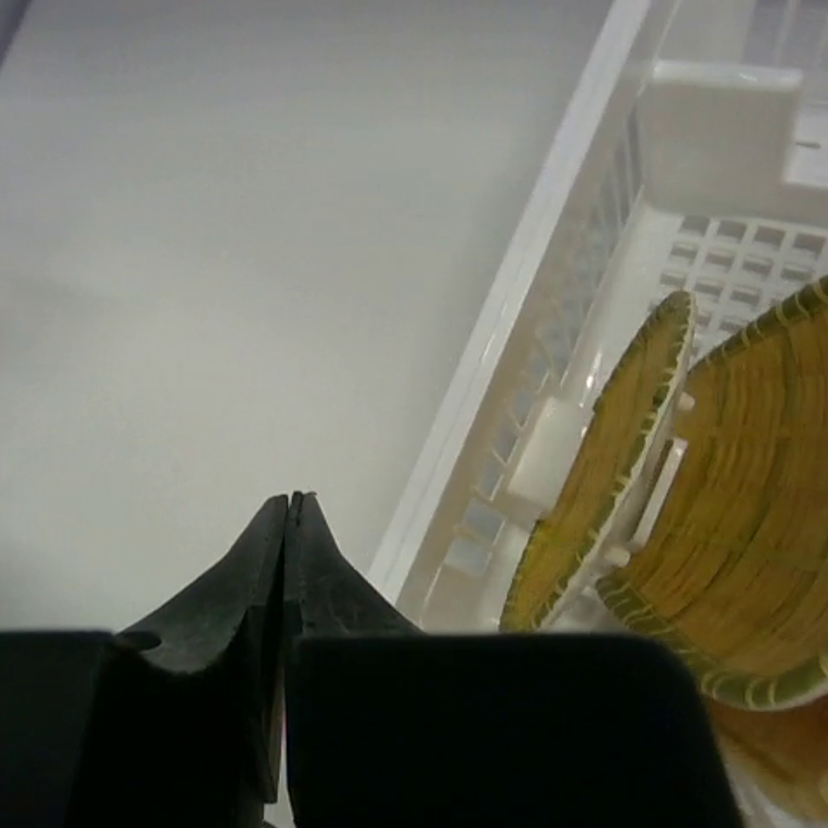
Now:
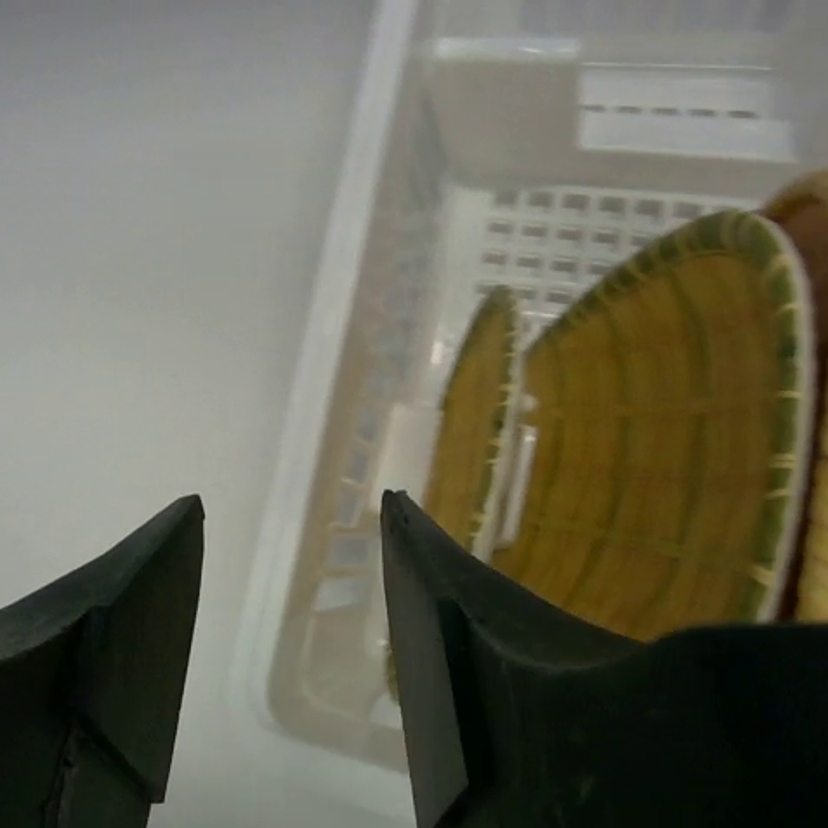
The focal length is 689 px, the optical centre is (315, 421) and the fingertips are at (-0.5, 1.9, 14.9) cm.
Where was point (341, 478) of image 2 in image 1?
[490, 449]
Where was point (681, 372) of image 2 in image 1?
out of view
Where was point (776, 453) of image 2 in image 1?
out of view
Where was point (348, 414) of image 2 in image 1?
[505, 396]
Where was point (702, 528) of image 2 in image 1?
out of view
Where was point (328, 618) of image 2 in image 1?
[451, 577]
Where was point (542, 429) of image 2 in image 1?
[694, 445]
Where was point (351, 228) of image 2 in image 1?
[539, 231]
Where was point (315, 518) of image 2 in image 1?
[459, 481]
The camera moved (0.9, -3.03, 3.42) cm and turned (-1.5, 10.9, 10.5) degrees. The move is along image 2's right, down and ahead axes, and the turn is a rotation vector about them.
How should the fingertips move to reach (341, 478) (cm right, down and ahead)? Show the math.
Same point in image 1: (490, 449)
Lens distortion: small
Corrected for the turn = (490, 449) rotated by (1.5, -10.9, -10.5) degrees = (356, 411)
Shift in y = 411 - 478 = -67 px
Pixels from centre = 411 - 421 = -10 px
Depth = (focal length * move down - pixels from centre * move ahead) / shift = (689 * (-3.03) - (-10) * 3.42) / (-67) = (-2087.67 - (-34.2)) / (-67) = -2053.47 / (-67) = 30.6 cm
Right of the camera = (x - centre x) * depth / focal length = (341 - 315) * 30.6 / 689 = 1.2 cm
Down from the camera = (y - centre y) * depth / focal length = (478 - 421) * 30.6 / 689 = 2.5 cm
Offset = (right, down, depth) - fingertips = (1.2, 2.5, 30.6) - (-0.5, 1.9, 14.9) = (1.7, 0.6, 15.7) cm
Between the fingers? no
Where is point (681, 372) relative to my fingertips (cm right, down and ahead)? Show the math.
Same point in image 1: out of view, so can't triangulate
Depth ~ 25.4 cm
Right of the camera = (x - centre x) * depth / focal length = (681 - 315) * 25.4 / 689 = 13.5 cm
Down from the camera = (y - centre y) * depth / focal length = (372 - 421) * 25.4 / 689 = -1.8 cm
Offset = (right, down, depth) - fingertips = (13.5, -1.8, 25.4) - (-0.5, 1.9, 14.9) = (14.0, -3.7, 10.5) cm
Between the fingers? no
